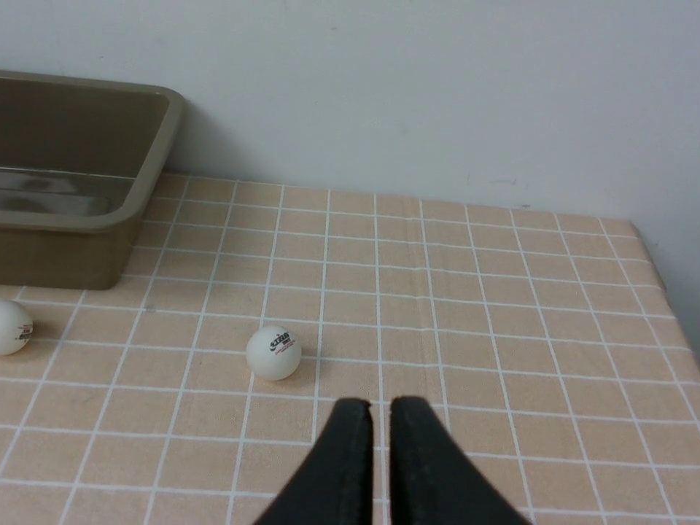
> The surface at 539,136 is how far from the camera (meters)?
0.648 meters
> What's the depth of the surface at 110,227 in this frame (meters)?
0.469 meters
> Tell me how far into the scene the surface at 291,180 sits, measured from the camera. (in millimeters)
697 millimeters
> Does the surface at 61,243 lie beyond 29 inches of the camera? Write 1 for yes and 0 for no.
0
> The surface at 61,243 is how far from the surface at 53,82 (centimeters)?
20.6 centimeters
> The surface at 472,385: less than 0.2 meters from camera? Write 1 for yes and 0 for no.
0
